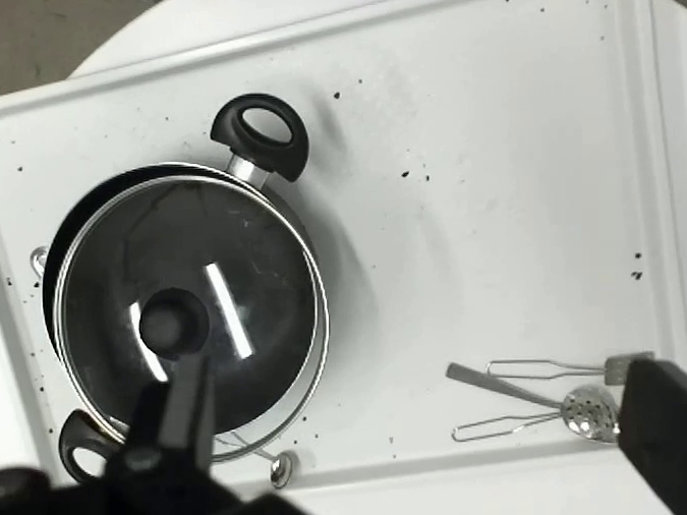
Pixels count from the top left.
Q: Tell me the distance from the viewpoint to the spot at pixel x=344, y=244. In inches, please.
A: Roughly 28.3 in.
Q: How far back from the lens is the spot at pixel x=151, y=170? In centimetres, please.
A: Roughly 63.1 cm.
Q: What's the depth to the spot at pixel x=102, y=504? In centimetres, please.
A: Roughly 10.7 cm.
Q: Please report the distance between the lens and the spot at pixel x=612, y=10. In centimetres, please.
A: Roughly 66.1 cm.
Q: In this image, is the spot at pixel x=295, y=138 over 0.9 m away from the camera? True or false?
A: False.
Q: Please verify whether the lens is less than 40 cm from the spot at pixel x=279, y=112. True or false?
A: False.
